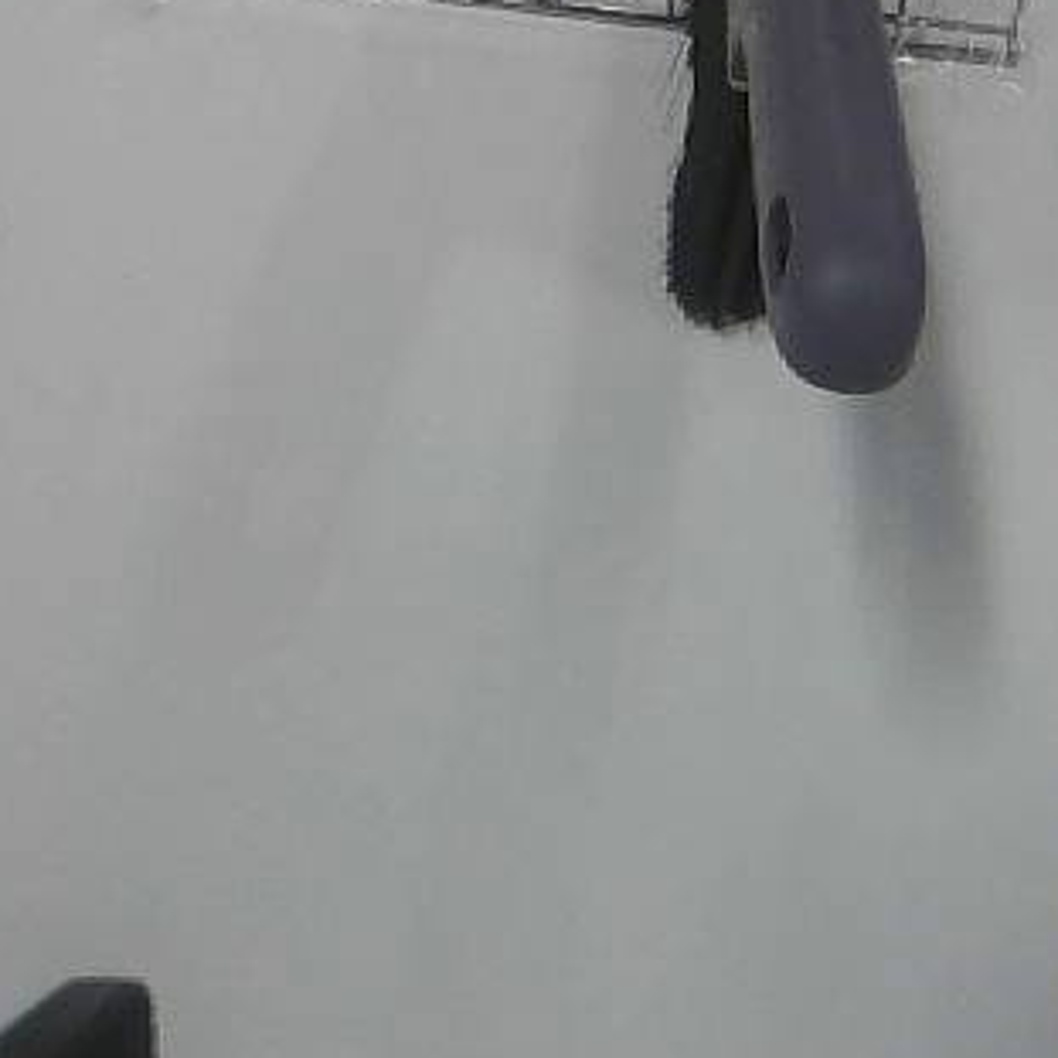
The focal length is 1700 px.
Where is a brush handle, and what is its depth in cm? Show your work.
Position in the image: (835, 178)
Endpoints: (757, 150), (902, 131)
Span in pixels = sqrt((902 - 757)^2 + (150 - 131)^2) = 146 px
Physical span ≈ 2.8 cm
Distance from the camera = focal length * physical span / span in pixels = 1700 * 2.8 / 146 = 32.6 cm
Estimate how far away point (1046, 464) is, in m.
0.456
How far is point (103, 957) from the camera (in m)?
0.369
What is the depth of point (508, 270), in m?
0.489
